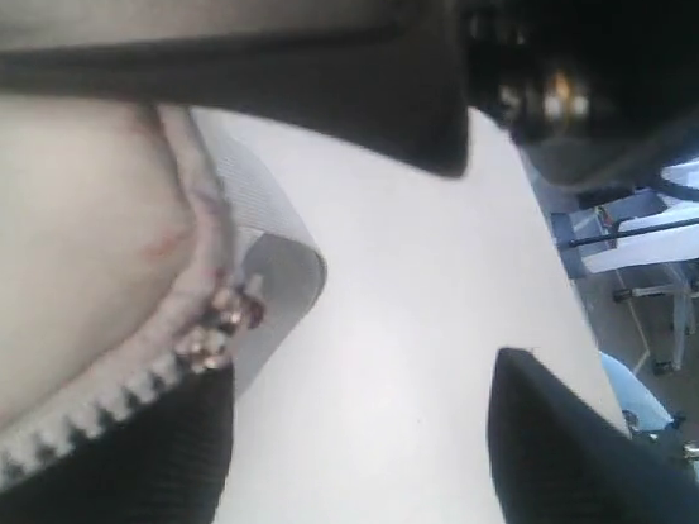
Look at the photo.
From the camera's point of view, which is nearer: the point at (666, 523) or the point at (453, 267)?
point at (666, 523)
which one is more distant the point at (381, 458) or the point at (511, 363)
point at (381, 458)
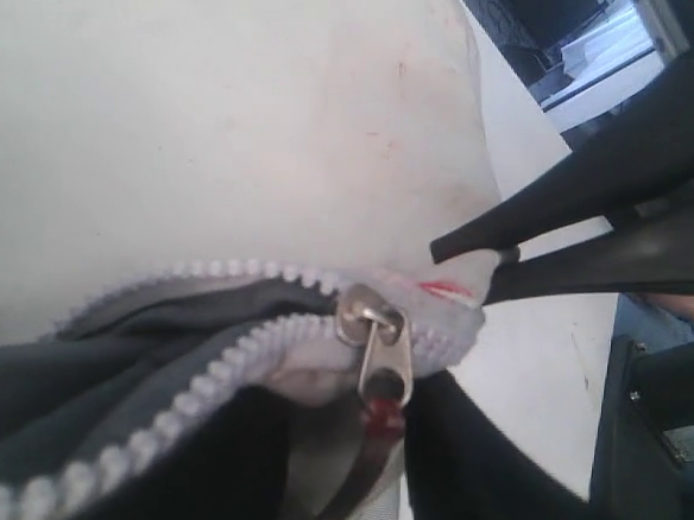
From the camera's point of view, which is nearer: the point at (580, 32) or the point at (420, 455)?
point at (420, 455)
which one is more distant the point at (549, 11) or the point at (675, 486)
point at (549, 11)
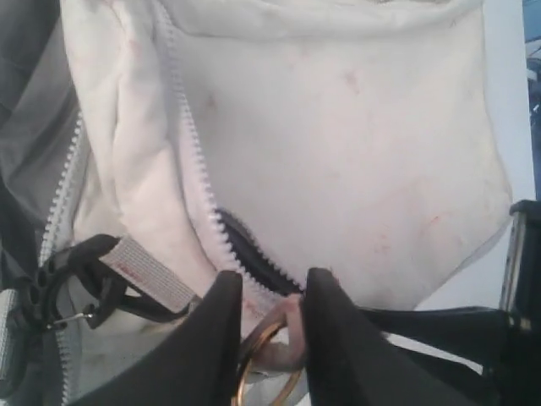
From the camera's point of view, which is nearer: the point at (359, 372) or the point at (498, 356)?
point at (359, 372)
which one is more distant the point at (183, 366) or the point at (536, 357)
point at (536, 357)
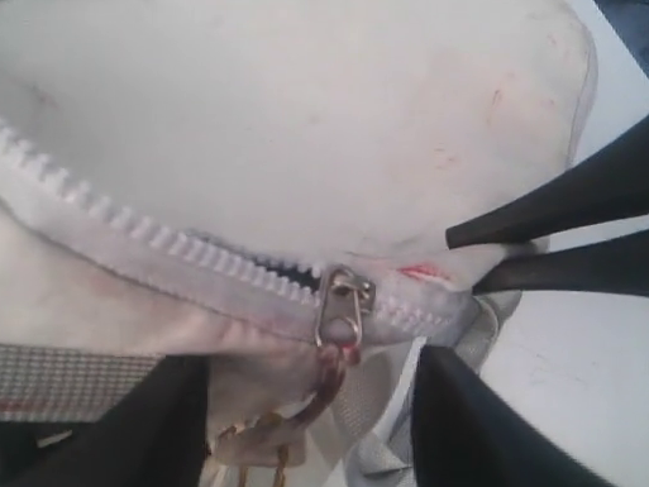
From the camera's point of view, which is nearer: the point at (445, 428) or the point at (601, 375)?
point at (445, 428)
which one is more distant the point at (152, 375) or the point at (514, 335)
point at (514, 335)
